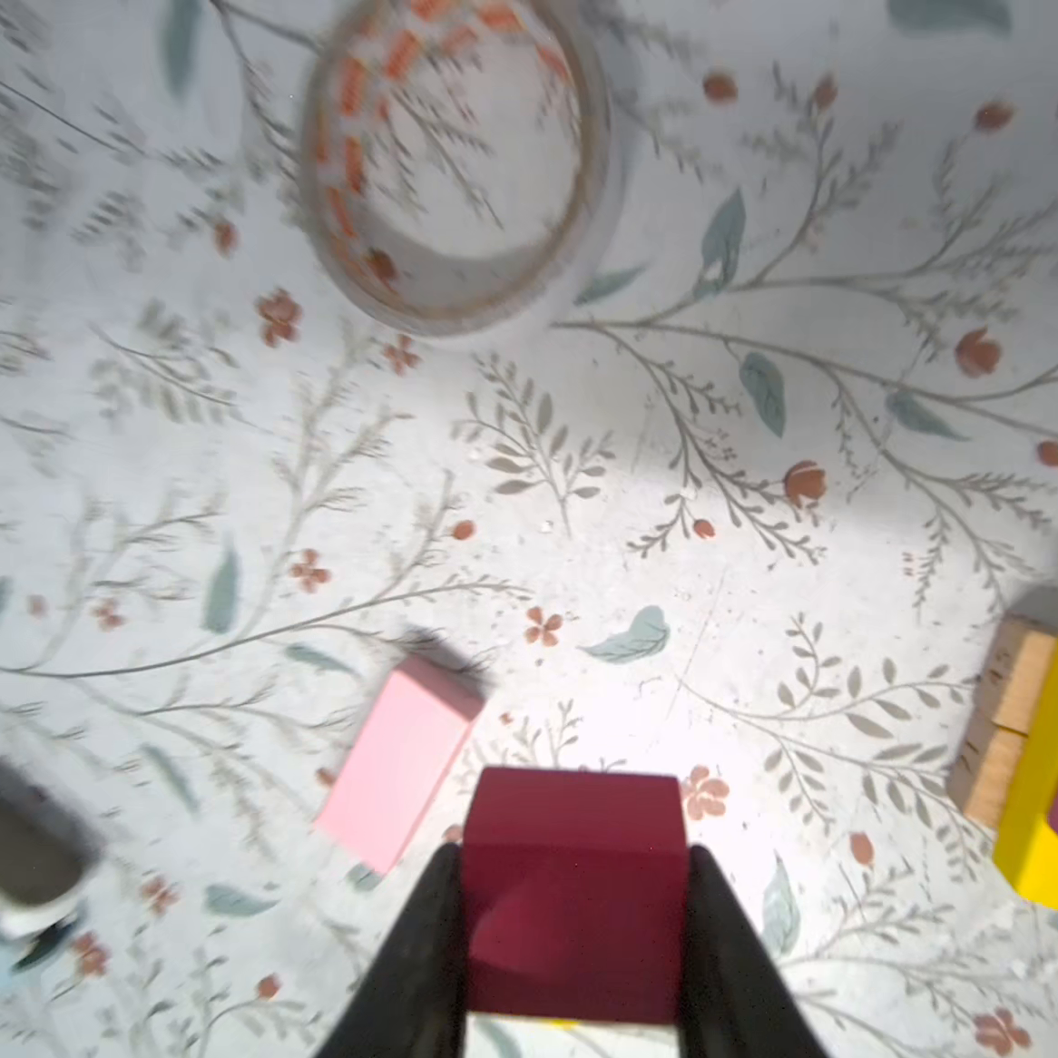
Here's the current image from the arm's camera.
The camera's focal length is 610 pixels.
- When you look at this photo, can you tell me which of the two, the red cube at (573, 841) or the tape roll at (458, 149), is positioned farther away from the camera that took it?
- The tape roll
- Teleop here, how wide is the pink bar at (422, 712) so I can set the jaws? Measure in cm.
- ~2.9 centimetres
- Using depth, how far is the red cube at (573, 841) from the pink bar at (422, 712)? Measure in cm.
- ~12.0 centimetres
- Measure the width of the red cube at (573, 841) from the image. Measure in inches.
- ~1.1 inches
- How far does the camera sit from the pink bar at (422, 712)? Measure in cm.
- ~18.9 centimetres
